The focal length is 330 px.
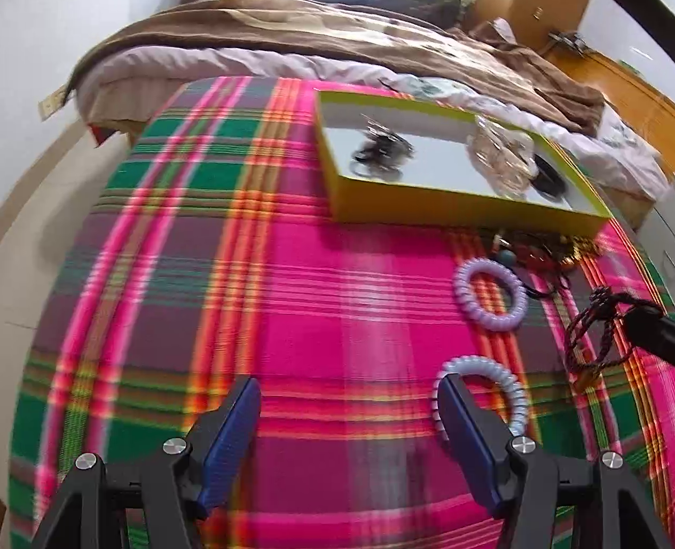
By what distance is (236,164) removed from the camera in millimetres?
230

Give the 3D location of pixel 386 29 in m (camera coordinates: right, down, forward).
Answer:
(0.177, -0.969, 1.016)

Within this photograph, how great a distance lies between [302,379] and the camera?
14.0 centimetres

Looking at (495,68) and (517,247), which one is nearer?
(517,247)

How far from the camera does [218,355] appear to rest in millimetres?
139

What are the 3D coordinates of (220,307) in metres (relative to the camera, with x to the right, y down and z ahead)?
(-0.058, 0.016, 0.155)

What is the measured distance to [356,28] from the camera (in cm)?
89.1

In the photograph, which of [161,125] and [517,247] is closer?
[517,247]

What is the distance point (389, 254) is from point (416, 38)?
138.1cm

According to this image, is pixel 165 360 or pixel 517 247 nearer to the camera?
pixel 165 360

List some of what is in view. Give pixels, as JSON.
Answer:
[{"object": "bracelet", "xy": [590, 336]}, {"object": "lilac spiral hair tie", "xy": [505, 384]}]

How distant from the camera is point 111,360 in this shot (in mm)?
126

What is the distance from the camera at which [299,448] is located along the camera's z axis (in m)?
0.12

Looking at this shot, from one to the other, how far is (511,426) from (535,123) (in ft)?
2.70

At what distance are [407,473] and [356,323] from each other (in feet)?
0.25

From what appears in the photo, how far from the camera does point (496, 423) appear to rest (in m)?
0.08

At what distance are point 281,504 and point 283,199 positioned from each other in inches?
6.95

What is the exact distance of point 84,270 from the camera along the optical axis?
0.15 meters
